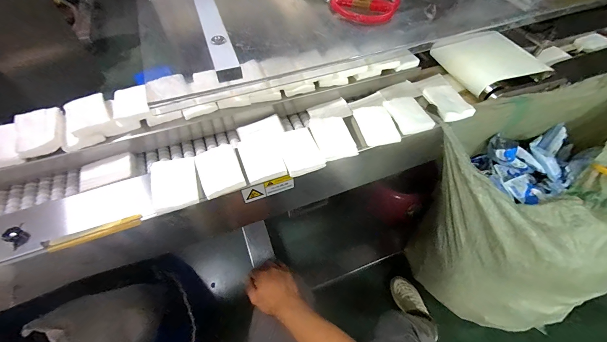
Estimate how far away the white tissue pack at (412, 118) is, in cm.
60.1
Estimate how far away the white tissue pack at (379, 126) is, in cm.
57.9
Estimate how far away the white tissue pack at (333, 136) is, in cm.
55.5
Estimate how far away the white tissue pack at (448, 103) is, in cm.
61.8
